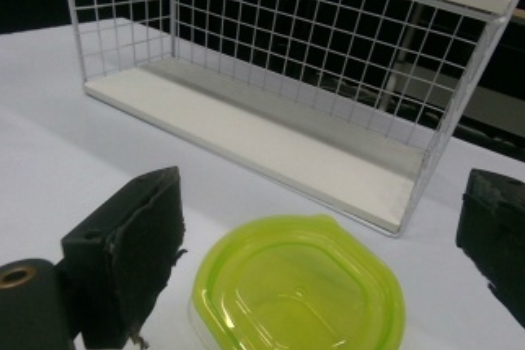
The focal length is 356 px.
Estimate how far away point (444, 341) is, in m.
0.242
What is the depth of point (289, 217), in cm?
22.3
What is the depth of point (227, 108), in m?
0.436
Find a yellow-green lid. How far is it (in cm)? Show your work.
Pixel: (299, 293)
Opposite edges: (193, 291), (400, 291)
Span in the image = 400 - 193 = 207 px
Real span ≈ 10.9 cm
Depth = focal length · real span / span in the image = 356 · 10.9 / 207 = 18.7 cm
